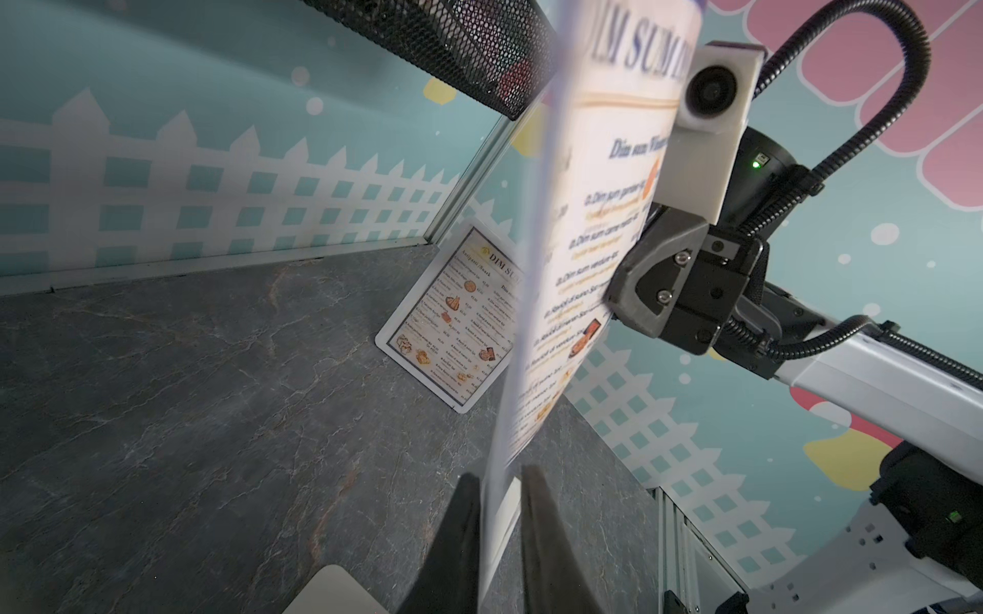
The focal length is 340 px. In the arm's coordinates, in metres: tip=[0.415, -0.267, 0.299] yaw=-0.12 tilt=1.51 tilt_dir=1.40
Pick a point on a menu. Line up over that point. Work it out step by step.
Menu: at (452, 337)
Going straight down, the gripper lands: below the image
Error right in the image ≈ 0.073 m
Error up in the image ≈ 0.326 m
Image right, in the arm's axes = (cos(yaw), sin(yaw)) = (cos(-0.12), sin(-0.12)) = (0.993, -0.120)
Image up, in the arm's axes = (-sin(yaw), cos(yaw)) = (0.120, 0.993)
Move = error right × image right + error up × image up = 0.073 × (0.993, -0.120) + 0.326 × (0.120, 0.993) = (0.112, 0.315) m
Goal = tip + move = (0.415, -0.267) + (0.112, 0.315) = (0.527, 0.048) m
Length of the move = √(0.112² + 0.315²) = 0.334 m
Lined up before moving (within 0.02 m)? 0.334 ≥ 0.02, so no
